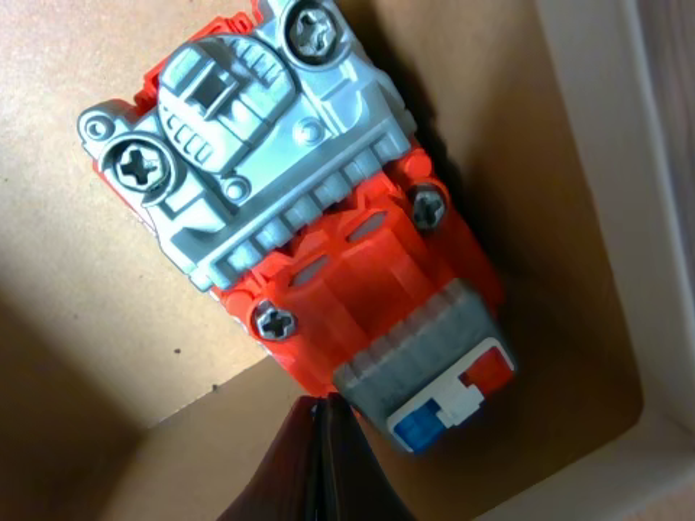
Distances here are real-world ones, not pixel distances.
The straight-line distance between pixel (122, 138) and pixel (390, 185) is 5.8 cm.
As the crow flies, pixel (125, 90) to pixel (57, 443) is 13.2 cm.
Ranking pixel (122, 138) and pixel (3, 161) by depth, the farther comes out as pixel (3, 161).
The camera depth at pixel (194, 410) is 17.2 cm.
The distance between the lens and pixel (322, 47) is 9.6 cm.
